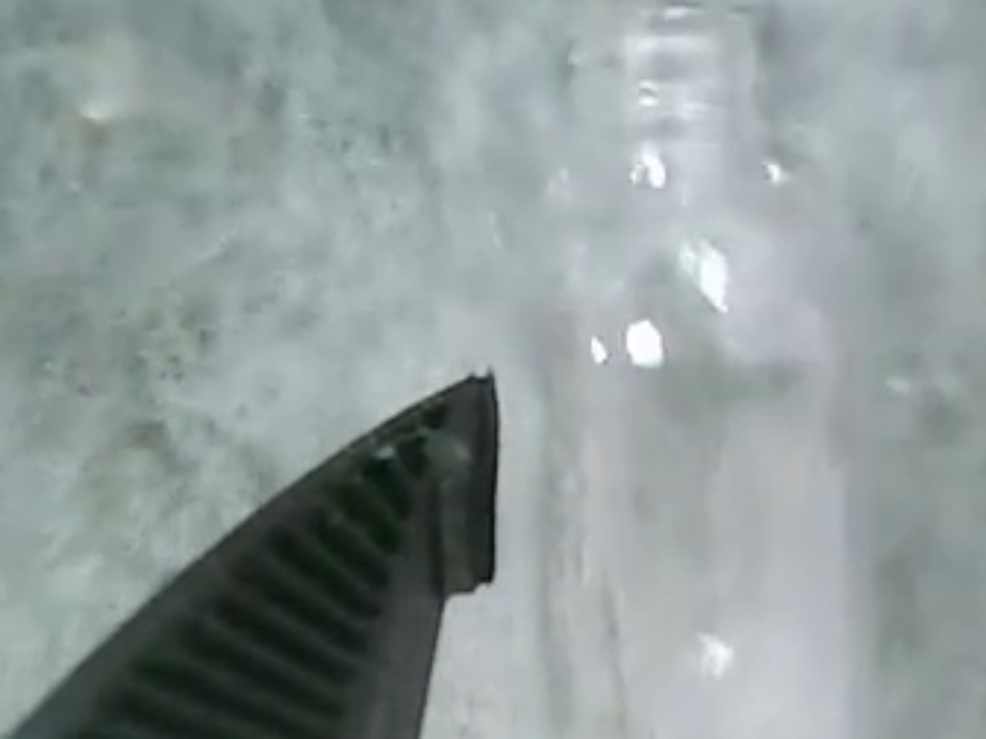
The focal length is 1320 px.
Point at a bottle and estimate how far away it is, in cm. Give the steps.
Position in the image: (699, 557)
Opposite edges: (547, 466), (844, 460)
Span in pixels = √((844 − 547)² + (466 − 460)²) = 297 px
Real span ≈ 3.9 cm
Depth = focal length × real span ÷ span in pixels = 1320 × 3.9 ÷ 297 = 17.3 cm
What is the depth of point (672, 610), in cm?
17.6
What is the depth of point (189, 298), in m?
0.157
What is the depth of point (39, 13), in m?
0.148
